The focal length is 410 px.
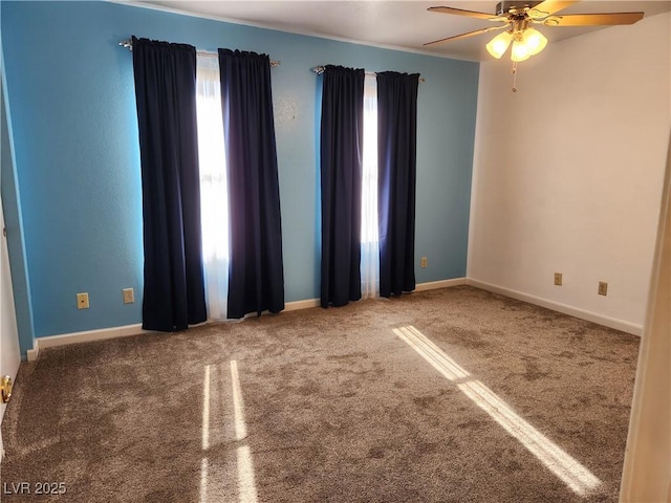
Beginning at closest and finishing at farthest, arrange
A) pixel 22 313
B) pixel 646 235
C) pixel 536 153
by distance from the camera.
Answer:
pixel 22 313
pixel 646 235
pixel 536 153

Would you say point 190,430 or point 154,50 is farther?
point 154,50

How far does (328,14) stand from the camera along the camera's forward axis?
3.12 m

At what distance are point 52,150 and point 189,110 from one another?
967mm

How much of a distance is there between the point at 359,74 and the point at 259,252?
186 centimetres

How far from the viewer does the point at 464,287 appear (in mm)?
4695

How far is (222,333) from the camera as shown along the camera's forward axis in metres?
3.28

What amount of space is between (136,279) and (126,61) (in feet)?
5.31

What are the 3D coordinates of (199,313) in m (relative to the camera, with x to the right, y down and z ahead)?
(-1.13, 0.52, 3.38)

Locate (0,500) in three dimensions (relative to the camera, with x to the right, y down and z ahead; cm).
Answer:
(-131, 98, 159)

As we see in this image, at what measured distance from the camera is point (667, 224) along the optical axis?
2.47 ft

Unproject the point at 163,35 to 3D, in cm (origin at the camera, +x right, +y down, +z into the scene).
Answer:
(-129, -162, 303)

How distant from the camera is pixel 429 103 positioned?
4246mm

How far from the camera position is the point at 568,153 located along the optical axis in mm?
3686

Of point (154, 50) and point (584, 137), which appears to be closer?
point (154, 50)

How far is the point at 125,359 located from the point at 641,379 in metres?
2.90

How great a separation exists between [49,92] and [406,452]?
3163 millimetres

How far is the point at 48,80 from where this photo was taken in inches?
108

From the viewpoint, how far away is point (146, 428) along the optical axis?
206 centimetres

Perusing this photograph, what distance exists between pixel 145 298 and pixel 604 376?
330 cm

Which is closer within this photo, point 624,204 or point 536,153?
point 624,204

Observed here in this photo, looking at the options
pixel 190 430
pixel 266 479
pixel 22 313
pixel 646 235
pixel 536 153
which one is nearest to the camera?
pixel 266 479

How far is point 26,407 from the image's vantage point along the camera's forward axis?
2211 millimetres
